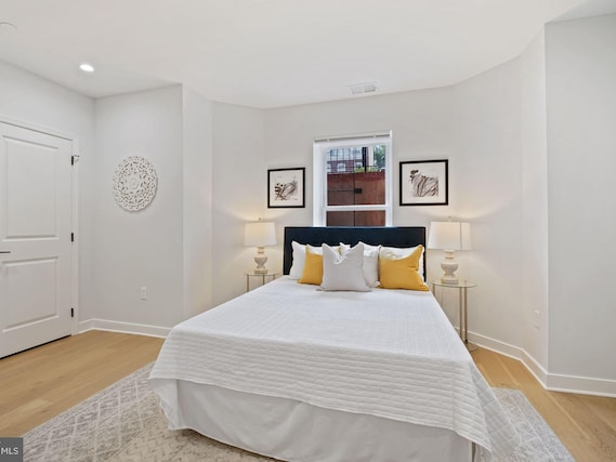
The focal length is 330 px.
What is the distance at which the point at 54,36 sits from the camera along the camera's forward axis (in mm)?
2521

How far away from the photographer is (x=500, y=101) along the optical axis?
316cm

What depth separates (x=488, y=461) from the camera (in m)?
1.36

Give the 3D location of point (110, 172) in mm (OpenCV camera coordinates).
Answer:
(-2283, -676, 3700)

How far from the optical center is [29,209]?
10.2 feet

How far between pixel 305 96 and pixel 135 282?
9.40 ft

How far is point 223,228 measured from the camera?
3938 millimetres

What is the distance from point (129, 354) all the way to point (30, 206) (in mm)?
1753

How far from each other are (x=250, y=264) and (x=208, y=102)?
201 centimetres

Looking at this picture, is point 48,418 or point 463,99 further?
point 463,99

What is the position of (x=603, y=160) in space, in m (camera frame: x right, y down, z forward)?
(2.08, -0.50, 2.41)

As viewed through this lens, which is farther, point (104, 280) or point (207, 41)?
point (104, 280)

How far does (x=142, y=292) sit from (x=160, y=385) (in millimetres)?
2092

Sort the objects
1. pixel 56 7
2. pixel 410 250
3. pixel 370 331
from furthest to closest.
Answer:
pixel 410 250
pixel 56 7
pixel 370 331

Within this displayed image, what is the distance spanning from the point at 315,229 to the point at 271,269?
31.5 inches

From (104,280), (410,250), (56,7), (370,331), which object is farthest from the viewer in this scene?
(104,280)

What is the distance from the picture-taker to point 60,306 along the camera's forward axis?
134 inches

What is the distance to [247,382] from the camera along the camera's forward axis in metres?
1.67

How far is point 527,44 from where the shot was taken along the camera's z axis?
110 inches

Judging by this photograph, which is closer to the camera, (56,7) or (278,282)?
(56,7)

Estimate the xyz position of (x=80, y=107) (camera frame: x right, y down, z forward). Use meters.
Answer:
(-2.58, -1.40, 3.61)

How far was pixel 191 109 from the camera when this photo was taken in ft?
11.7

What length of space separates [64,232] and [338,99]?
133 inches
